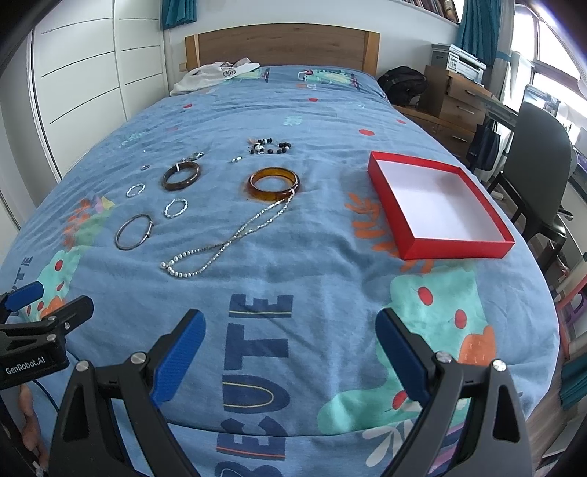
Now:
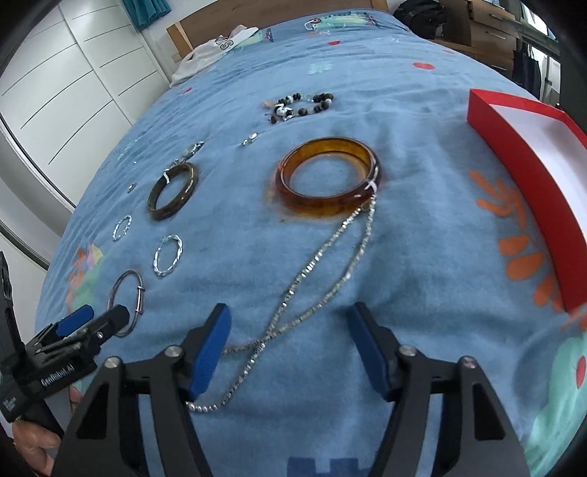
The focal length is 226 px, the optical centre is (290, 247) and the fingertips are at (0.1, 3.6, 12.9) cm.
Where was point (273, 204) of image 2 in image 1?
[243, 192]
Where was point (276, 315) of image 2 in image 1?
[236, 233]
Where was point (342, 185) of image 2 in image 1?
[279, 189]
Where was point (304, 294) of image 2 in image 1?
[251, 226]
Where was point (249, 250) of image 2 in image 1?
[229, 208]
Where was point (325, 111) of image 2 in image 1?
[283, 153]
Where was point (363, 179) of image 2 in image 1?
[289, 188]
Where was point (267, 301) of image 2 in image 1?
[234, 227]
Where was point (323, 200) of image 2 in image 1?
[268, 193]
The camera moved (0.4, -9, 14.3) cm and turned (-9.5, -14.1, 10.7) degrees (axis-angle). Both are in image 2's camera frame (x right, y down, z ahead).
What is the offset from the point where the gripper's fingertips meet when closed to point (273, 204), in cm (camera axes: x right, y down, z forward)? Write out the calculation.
In image 1: (243, 192)
Lens distortion: small
Without the rotation = (243, 192) rotated by (9.5, 14.1, -10.7) degrees = (285, 157)
Shift in y = 157 − 204 = -47 px
Pixels from centre = 157 − 247 = -90 px
Depth = (focal length × move down − pixels from centre × move ahead) / shift = (226 × (-9) − (-90) × 14.3) / (-47) = (-2034 − (-1287)) / (-47) = -747 / (-47) = 15.9 cm
Right of the camera = (x − centre x) × depth / focal length = (273 − 290) × 15.9 / 226 = -1.2 cm
Down from the camera = (y − centre y) × depth / focal length = (204 − 247) × 15.9 / 226 = -3.0 cm
Offset = (right, down, depth) − fingertips = (-1.2, -3.0, 15.9) − (0.1, 3.6, 12.9) = (-1.3, -6.6, 3.0) cm
If I closed now, would that point be between the fingertips? no
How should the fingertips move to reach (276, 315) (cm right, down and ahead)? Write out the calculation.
In image 1: (236, 233)
Lens distortion: small
Without the rotation = (236, 233) rotated by (9.5, 14.1, -10.7) degrees = (287, 201)
Shift in y = 201 − 315 = -114 px
Pixels from centre = 201 − 247 = -46 px
Depth = (focal length × move down − pixels from centre × move ahead) / shift = (226 × (-9) − (-46) × 14.3) / (-114) = (-2034 − (-657.8)) / (-114) = -1376.2 / (-114) = 12.1 cm
Right of the camera ≈ -0.8 cm
Down from the camera ≈ 3.8 cm
Offset = (right, down, depth) − fingertips = (-0.8, 3.8, 12.1) − (0.1, 3.6, 12.9) = (-0.9, 0.2, -0.8) cm
If I closed now, would that point be between the fingertips? yes
